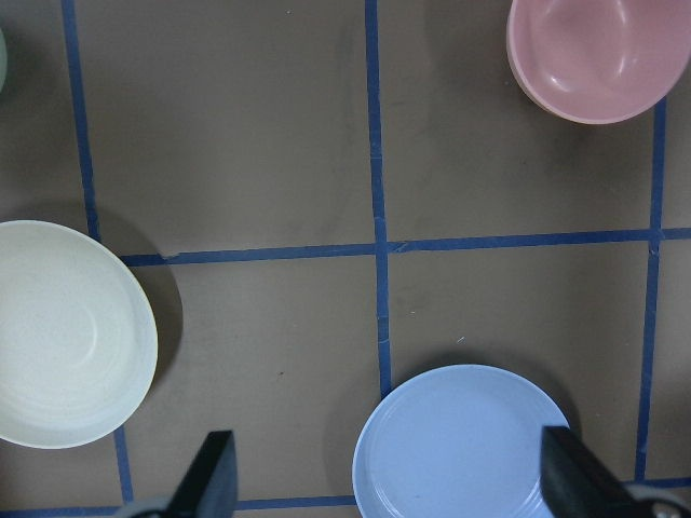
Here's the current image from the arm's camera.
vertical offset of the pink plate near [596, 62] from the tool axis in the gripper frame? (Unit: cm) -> Up: 18.9 cm
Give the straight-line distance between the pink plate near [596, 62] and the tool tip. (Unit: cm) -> 37.7 cm
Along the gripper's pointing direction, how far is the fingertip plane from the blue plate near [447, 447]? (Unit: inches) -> 11.4 in
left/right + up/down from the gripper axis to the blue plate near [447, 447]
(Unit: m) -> Right: 0.079 m; down: 0.149 m
